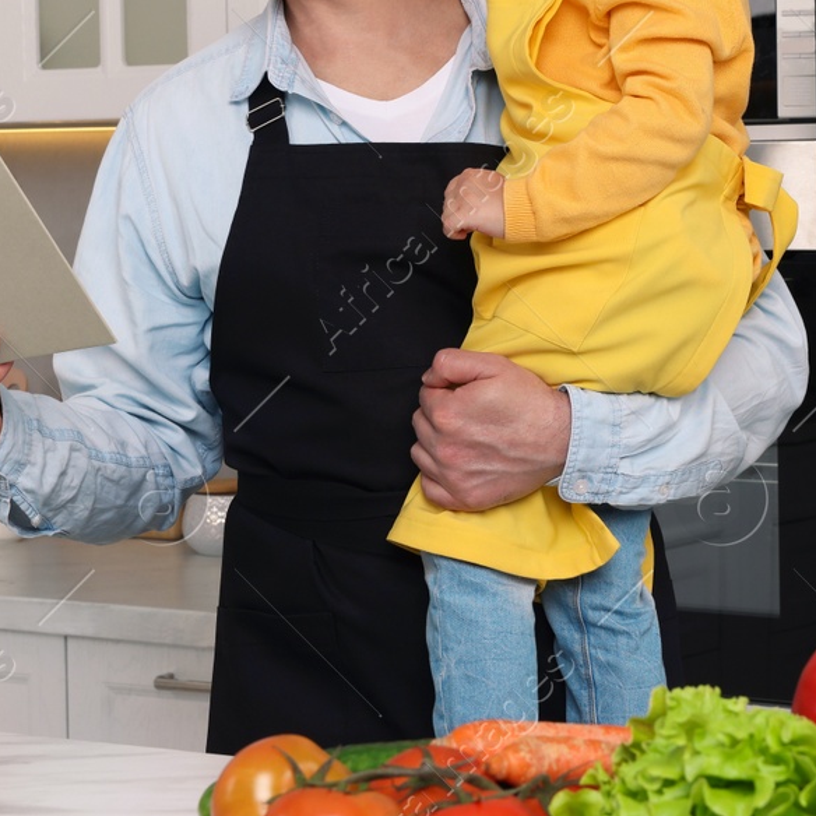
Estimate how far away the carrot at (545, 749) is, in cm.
110.5
